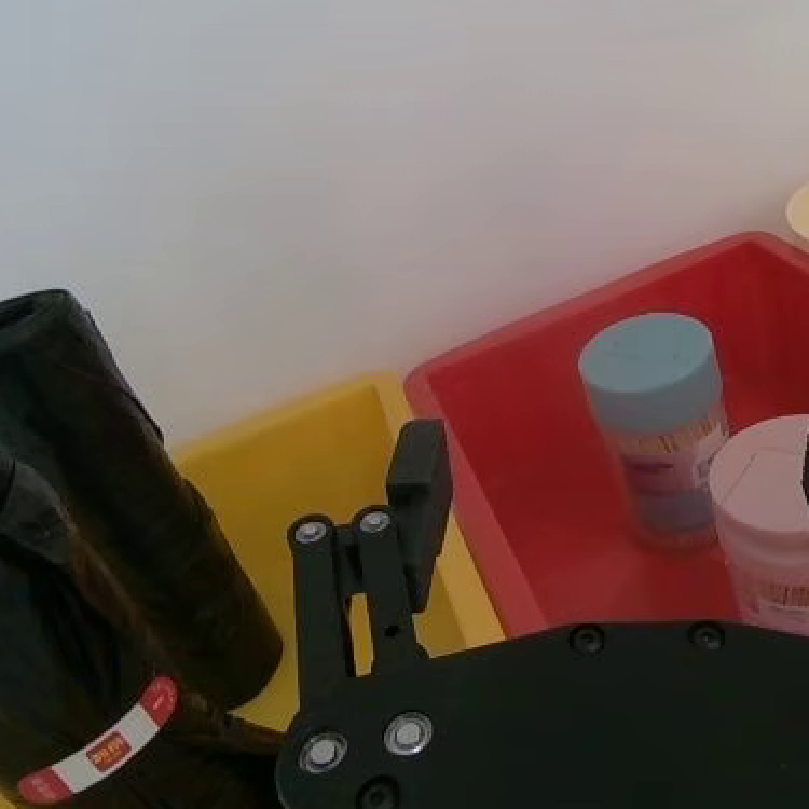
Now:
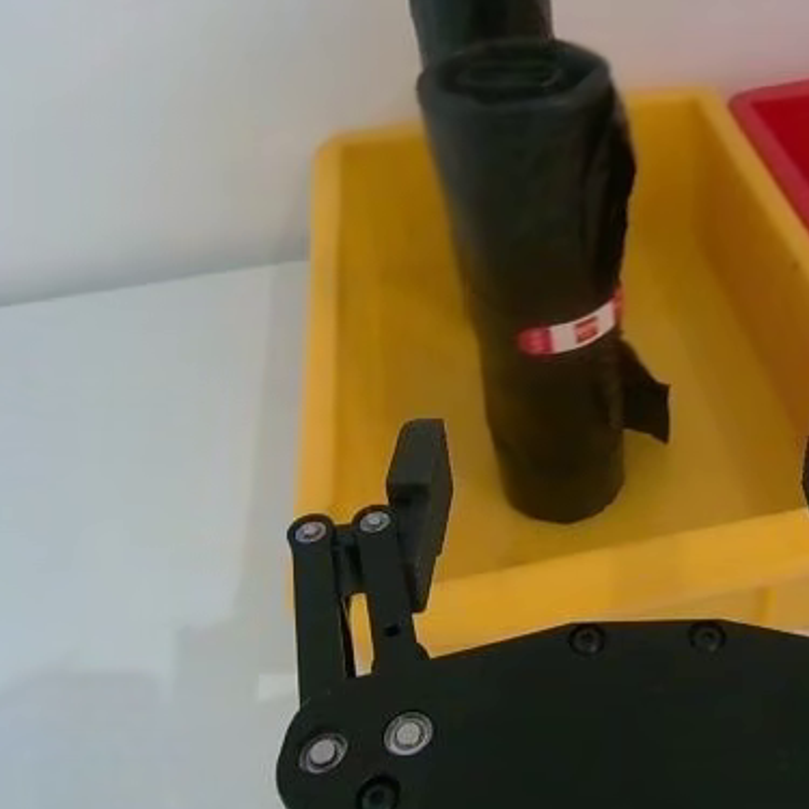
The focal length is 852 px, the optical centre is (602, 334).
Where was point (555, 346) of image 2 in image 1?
[77, 782]
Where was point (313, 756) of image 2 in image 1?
on the gripper
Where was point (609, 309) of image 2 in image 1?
[145, 712]
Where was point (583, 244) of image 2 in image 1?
[46, 663]
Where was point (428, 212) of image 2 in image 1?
hidden
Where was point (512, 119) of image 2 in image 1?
out of view
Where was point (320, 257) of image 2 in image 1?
out of view
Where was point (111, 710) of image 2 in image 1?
out of view
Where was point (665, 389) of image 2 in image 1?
hidden
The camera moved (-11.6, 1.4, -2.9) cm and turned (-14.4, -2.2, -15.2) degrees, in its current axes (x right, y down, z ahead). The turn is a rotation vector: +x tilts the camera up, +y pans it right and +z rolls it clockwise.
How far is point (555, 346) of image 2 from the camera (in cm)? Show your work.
Match in image 1: (77, 782)
Lens distortion: small
Without the rotation = (77, 782) rotated by (14.4, 2.2, 15.2) degrees = (94, 402)
Disparity in x = 94 - 555 = -461 px
Pixels from centre = 94 - 602 = -508 px
Depth = (focal length × move right - pixels from centre × move ahead) / disparity = (852 × (-11.6) - (-508) × (-2.9)) / (-461) = (-9883.2 - 1473.2) / (-461) = -11356.4 / (-461) = 24.6 cm
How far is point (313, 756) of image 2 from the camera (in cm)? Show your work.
Match in image 1: it moves with the camera, so can't triangulate
Estimated depth ≈ 10.4 cm
